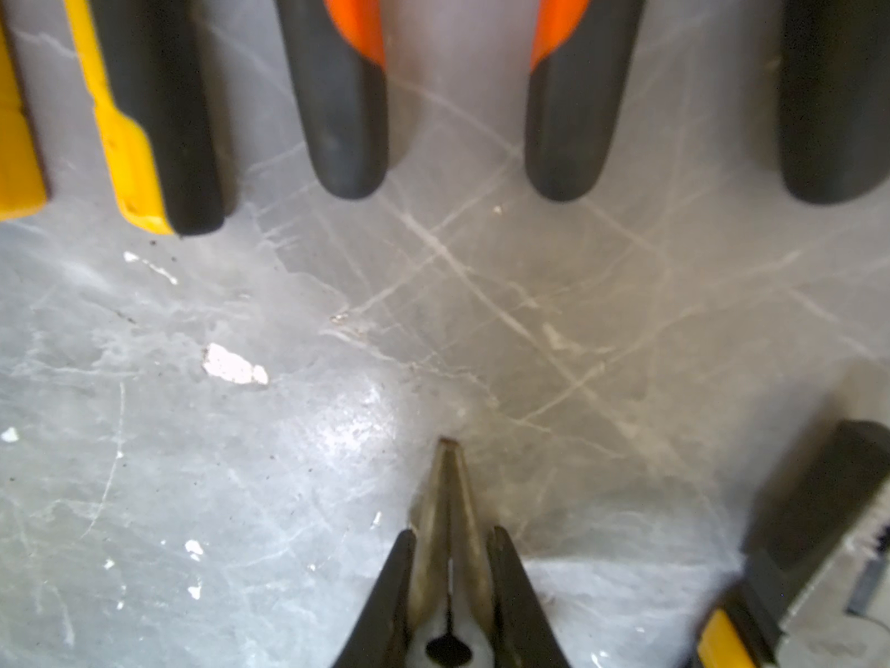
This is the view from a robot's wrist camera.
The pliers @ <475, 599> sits 27mm from the gripper's fingertips.
